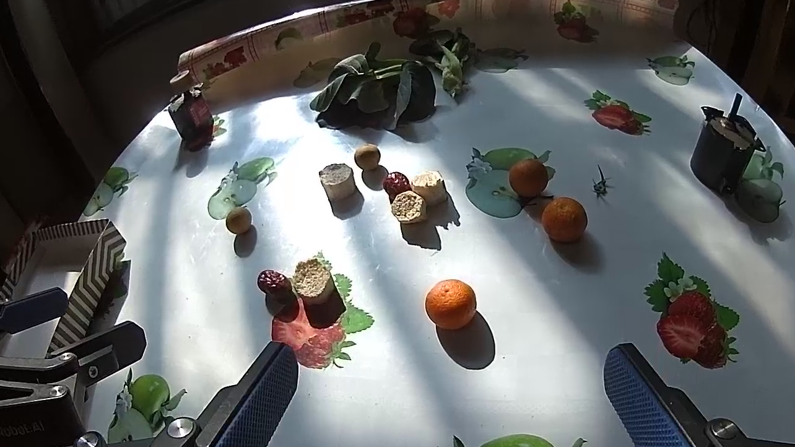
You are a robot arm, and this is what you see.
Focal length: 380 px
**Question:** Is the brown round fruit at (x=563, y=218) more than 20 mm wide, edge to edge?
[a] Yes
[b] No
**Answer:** a

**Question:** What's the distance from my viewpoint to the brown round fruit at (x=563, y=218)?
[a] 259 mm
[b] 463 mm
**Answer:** a

